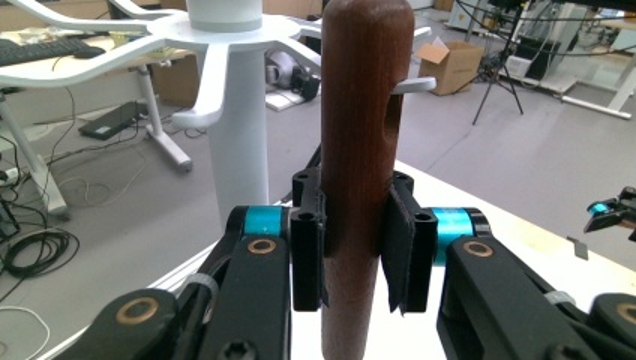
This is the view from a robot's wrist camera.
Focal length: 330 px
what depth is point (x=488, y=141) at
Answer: 2.22 meters.
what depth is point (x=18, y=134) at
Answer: 1.41 meters.
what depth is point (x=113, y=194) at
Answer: 1.55 meters.
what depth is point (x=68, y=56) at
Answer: 1.20 meters.
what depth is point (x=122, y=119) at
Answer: 2.04 meters.
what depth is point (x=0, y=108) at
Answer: 1.32 meters.
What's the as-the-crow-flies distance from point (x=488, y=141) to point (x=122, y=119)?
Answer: 2.41 meters.
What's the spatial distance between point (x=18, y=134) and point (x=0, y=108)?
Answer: 0.12 meters.
